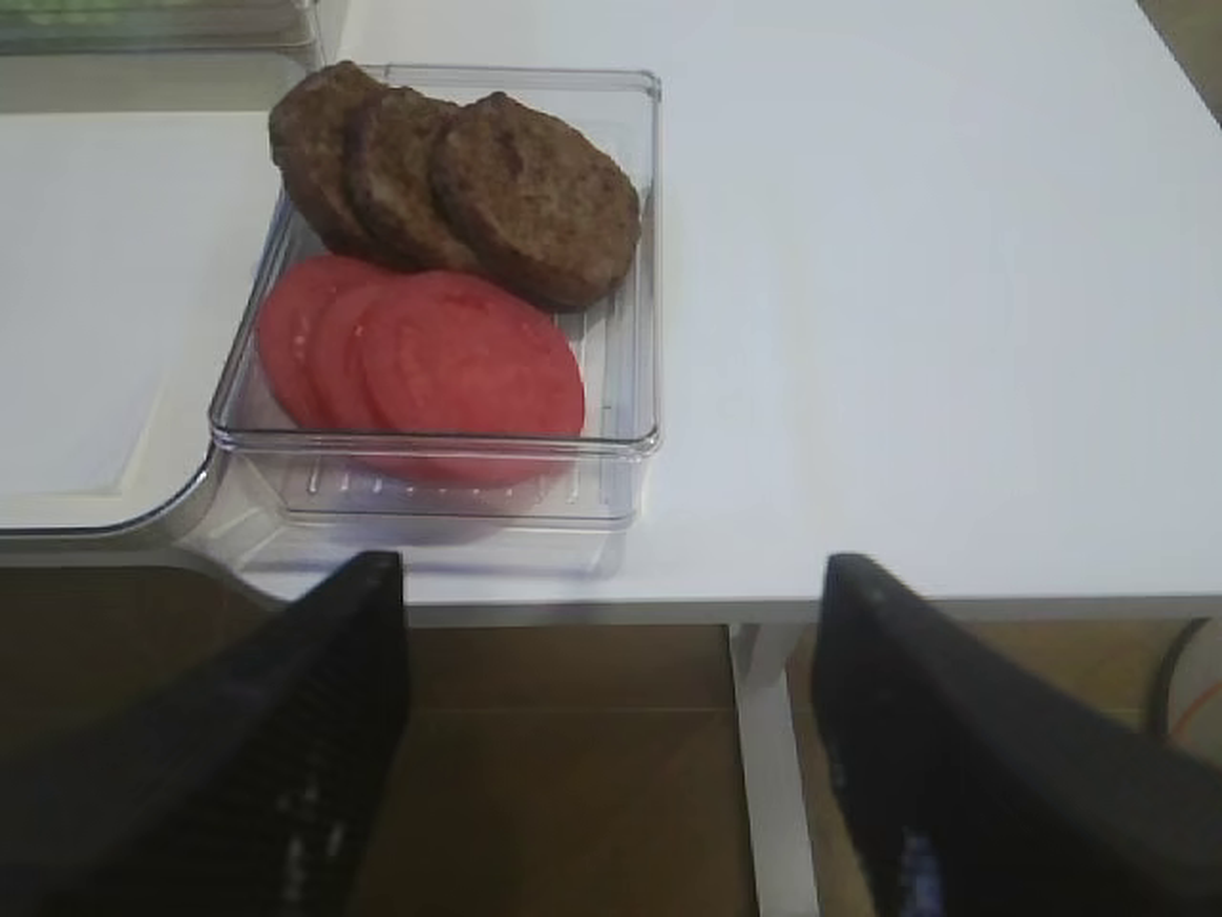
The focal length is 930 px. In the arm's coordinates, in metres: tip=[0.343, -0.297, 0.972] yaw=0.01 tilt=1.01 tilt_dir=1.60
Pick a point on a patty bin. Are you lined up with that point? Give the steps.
Patty bin: at (640, 287)
Going straight down, the gripper lands at: (630, 873)
Offset right in the image ≈ 0.006 m
Offset up in the image ≈ 0.216 m
Image right, in the arm's axes = (cos(yaw), sin(yaw)) = (cos(0.01), sin(0.01)) = (1.000, 0.010)
Image up, in the arm's axes = (-sin(yaw), cos(yaw)) = (-0.010, 1.000)
Move = offset right × image right + offset up × image up = 0.006 × (1.000, 0.010) + 0.216 × (-0.010, 1.000) = (0.004, 0.216) m
Goal = tip + move = (0.343, -0.297) + (0.004, 0.216) = (0.347, -0.081) m
Distance to move = √(0.004² + 0.216²) = 0.216 m
Lined up (within 0.02 m)? 0.216 ≥ 0.02, so no
